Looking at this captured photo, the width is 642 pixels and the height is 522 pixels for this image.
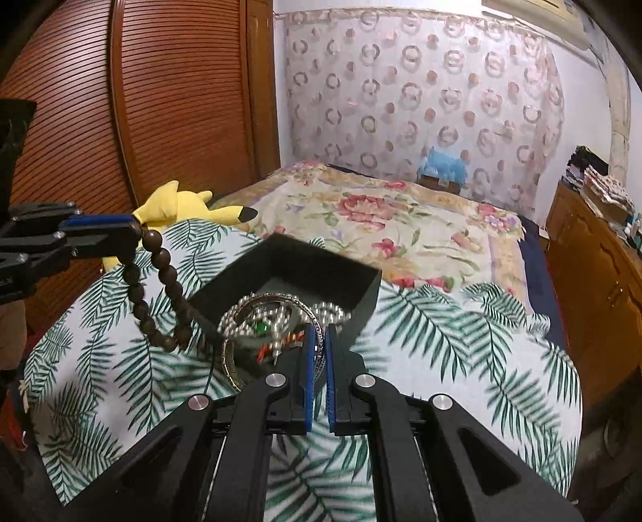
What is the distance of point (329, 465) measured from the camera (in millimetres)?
141

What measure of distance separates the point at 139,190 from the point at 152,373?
0.878 m

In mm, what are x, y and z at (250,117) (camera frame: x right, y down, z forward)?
(-375, -841, 1134)

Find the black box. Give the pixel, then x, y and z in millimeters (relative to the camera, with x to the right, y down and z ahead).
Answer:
(321, 261), at (2, -9, 246)

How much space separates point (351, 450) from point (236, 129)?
1361mm

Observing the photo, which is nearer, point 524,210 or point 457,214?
point 457,214

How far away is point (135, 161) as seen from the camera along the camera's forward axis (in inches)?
26.92

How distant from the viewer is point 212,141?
0.991 meters

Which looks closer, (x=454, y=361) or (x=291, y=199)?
(x=454, y=361)

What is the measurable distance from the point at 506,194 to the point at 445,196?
34.62 inches

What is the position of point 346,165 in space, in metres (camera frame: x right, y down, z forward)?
(0.237, -0.934, 2.047)

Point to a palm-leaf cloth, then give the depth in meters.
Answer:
(462,329), 0.223 meters

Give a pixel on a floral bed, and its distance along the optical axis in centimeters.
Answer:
[381, 225], 93.5 centimeters

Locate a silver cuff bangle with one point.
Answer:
(280,298)

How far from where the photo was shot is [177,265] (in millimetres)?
327

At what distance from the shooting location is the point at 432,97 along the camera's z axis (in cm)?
135.8

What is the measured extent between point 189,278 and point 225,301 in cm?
10.8

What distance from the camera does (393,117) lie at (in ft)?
5.248

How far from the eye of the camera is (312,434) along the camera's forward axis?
0.162m

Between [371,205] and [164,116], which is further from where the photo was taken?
[371,205]

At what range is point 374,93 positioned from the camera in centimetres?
153.5
